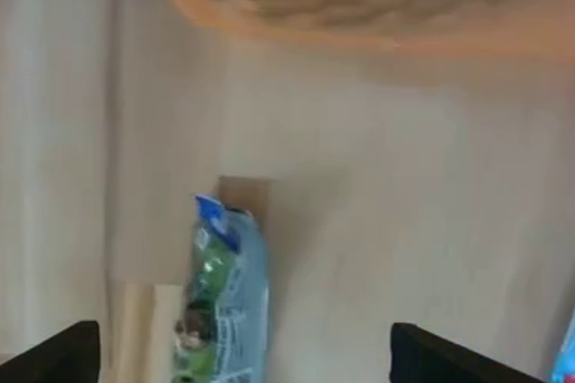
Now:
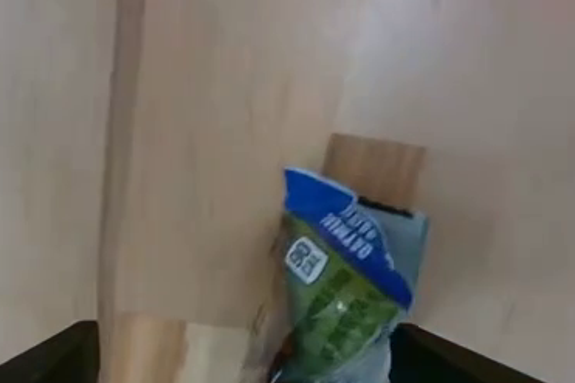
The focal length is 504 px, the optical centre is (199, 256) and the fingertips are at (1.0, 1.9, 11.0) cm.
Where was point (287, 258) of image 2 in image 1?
[196, 240]
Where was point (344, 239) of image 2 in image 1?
[217, 227]
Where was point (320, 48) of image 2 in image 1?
[207, 132]
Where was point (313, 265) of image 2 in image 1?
[204, 241]
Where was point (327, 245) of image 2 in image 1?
[210, 231]
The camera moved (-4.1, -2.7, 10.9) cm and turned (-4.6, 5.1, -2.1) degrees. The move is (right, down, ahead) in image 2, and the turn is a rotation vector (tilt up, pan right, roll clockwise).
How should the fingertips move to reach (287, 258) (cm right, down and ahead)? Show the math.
In image 1: (196, 240)
Lens distortion: small
With the camera's turn undone = (196, 240) rotated by (4.6, -5.1, 2.1) degrees = (152, 198)
Disparity in x = 152 − 287 = -135 px
Pixels from centre = 152 − 199 = -47 px
Depth = (focal length × move right − pixels from centre × move ahead) ÷ disparity = (504 × (-4.1) − (-47) × 10.9) ÷ (-135) = (-2066.4 − (-512.3)) ÷ (-135) = -1554.1 ÷ (-135) = 11.5 cm
Right of the camera = (x − centre x) × depth ÷ focal length = (287 − 199) × 11.5 ÷ 504 = 2.0 cm
Down from the camera = (y − centre y) × depth ÷ focal length = (258 − 256) × 11.5 ÷ 504 = 0.0 cm
Offset = (right, down, depth) − fingertips = (2.0, 0.0, 11.5) − (1.0, 1.9, 11.0) = (1.0, -1.9, 0.5) cm
Between the fingers? maybe
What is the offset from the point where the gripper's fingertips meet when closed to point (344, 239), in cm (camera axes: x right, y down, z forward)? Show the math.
In image 1: (217, 227)
Lens distortion: small
With the camera's turn undone = (217, 227) rotated by (4.6, -5.1, 2.1) degrees = (174, 186)
Disparity in x = 174 − 344 = -170 px
Pixels from centre = 174 − 199 = -25 px
Depth = (focal length × move right − pixels from centre × move ahead) ÷ disparity = (504 × (-4.1) − (-25) × 10.9) ÷ (-170) = (-2066.4 − (-272.5)) ÷ (-170) = -1793.9 ÷ (-170) = 10.6 cm
Right of the camera = (x − centre x) × depth ÷ focal length = (344 − 199) × 10.6 ÷ 504 = 3.0 cm
Down from the camera = (y − centre y) × depth ÷ focal length = (239 − 256) × 10.6 ÷ 504 = -0.4 cm
Offset = (right, down, depth) − fingertips = (3.0, -0.4, 10.6) − (1.0, 1.9, 11.0) = (2.0, -2.3, -0.4) cm
Between the fingers? no
